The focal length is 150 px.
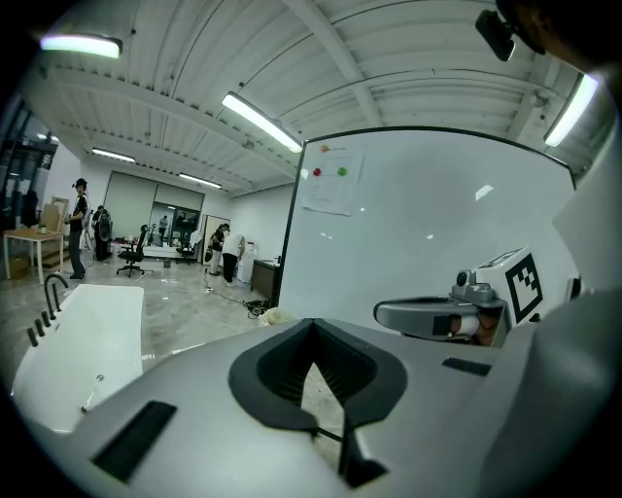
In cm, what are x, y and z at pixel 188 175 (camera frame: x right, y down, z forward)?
(-332.0, -197.3, 301.7)

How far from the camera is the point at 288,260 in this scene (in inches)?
22.97

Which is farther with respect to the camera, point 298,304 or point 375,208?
point 298,304

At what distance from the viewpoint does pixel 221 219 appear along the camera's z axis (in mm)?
4949

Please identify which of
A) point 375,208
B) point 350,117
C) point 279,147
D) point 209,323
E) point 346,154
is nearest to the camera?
point 375,208

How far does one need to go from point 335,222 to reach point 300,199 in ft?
0.603

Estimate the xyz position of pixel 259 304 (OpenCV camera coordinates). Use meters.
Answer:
(-0.936, 1.029, 2.498)

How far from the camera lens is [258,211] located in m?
4.277

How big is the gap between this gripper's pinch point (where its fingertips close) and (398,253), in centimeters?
37.3

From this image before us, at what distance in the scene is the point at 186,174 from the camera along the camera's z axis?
2967 millimetres

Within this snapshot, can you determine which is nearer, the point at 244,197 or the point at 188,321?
the point at 188,321

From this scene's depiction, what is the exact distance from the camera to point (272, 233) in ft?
12.473

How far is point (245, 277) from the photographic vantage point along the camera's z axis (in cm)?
393.4

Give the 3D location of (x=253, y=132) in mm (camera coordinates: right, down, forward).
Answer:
(-958, -1916, 1956)

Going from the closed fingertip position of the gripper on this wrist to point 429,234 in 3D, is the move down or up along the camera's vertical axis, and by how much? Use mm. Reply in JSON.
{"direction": "up", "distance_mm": 92}

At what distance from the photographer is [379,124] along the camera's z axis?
1361 mm

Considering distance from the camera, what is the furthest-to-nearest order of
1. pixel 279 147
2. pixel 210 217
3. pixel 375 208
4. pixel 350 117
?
pixel 210 217
pixel 279 147
pixel 350 117
pixel 375 208

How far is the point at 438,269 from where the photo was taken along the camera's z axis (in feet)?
1.072

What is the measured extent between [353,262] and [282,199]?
361.4cm

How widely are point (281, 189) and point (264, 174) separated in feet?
1.971

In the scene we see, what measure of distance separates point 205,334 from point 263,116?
8.889ft

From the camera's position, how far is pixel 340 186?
49.3cm

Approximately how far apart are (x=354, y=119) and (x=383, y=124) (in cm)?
38.3

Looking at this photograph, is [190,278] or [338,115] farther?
[190,278]

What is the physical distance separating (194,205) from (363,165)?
20.830ft

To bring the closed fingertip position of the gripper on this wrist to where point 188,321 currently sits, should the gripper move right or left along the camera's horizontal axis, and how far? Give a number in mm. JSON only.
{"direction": "left", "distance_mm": 1732}

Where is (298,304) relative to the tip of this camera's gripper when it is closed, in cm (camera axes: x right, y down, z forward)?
(-5.6, 16.4, 43.1)
